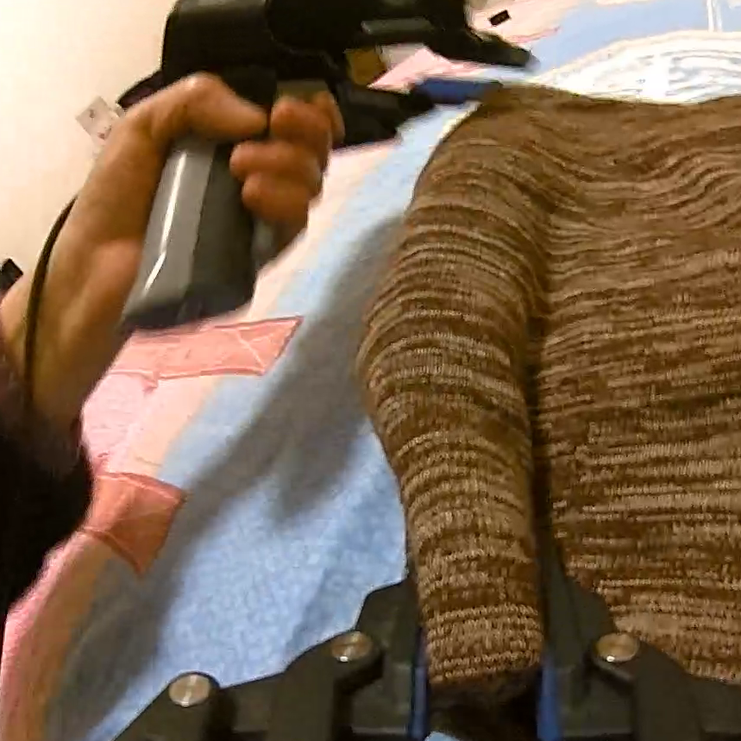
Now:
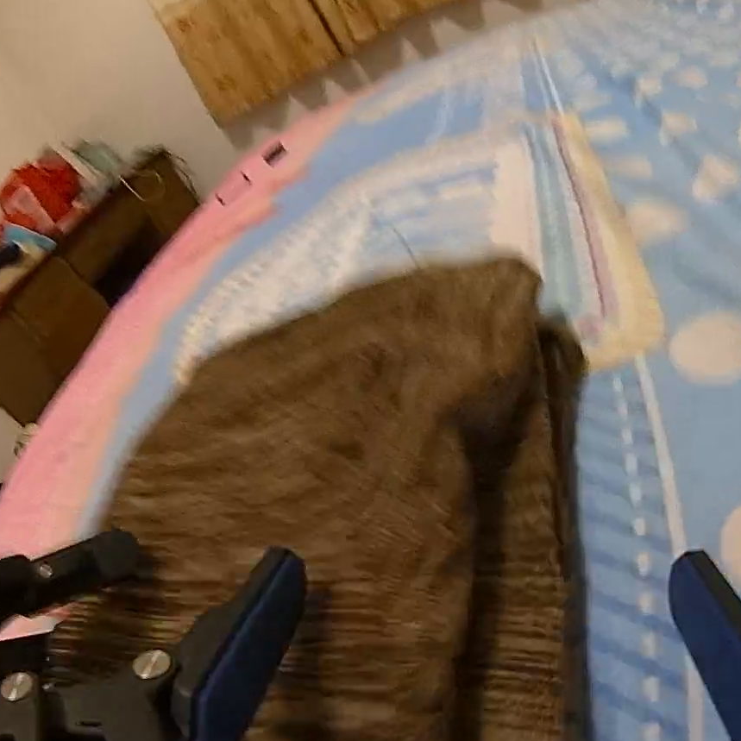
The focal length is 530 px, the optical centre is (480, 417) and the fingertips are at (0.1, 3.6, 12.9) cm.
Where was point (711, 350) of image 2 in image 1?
out of view
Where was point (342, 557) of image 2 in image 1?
out of view
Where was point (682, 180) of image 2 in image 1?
out of view
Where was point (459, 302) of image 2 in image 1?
out of view
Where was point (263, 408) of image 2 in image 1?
[671, 158]
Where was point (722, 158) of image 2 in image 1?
out of view
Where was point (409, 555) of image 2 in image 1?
out of view
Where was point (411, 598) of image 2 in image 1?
out of view
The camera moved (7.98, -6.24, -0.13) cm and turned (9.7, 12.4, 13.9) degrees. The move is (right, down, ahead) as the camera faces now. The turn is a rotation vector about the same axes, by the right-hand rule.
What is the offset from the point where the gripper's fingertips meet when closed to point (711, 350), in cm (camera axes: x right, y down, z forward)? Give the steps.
Same point in image 1: out of view, so can't triangulate
Depth by eye ≈ 14.7 cm
Right of the camera ≈ 6.9 cm
Down from the camera ≈ -2.0 cm
Offset = (right, down, depth) - fingertips = (6.9, -2.0, 14.7) - (0.1, 3.6, 12.9) = (6.8, -5.6, 1.8) cm
Between the fingers? no
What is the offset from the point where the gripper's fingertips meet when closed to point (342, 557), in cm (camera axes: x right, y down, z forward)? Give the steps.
Same point in image 1: out of view, so can't triangulate
Depth by eye ≈ 12.5 cm
Right of the camera ≈ -3.4 cm
Down from the camera ≈ 3.5 cm
Offset = (right, down, depth) - fingertips = (-3.4, 3.5, 12.5) - (0.1, 3.6, 12.9) = (-3.5, -0.1, -0.4) cm
Between the fingers? maybe
